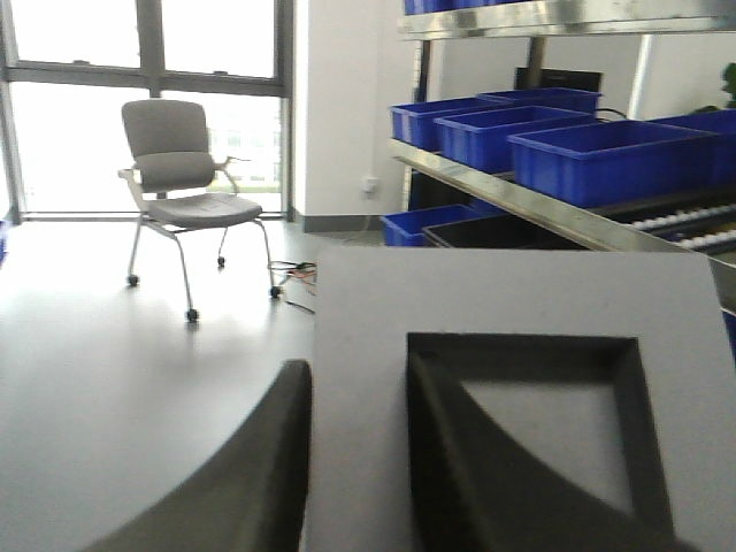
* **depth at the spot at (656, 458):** 10.9 centimeters
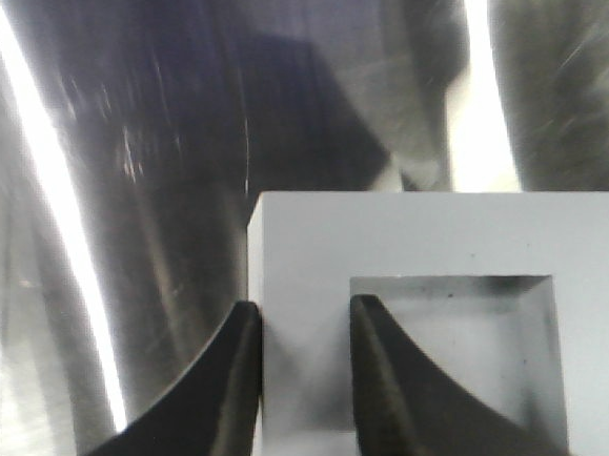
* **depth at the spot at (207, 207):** 19.7 centimeters
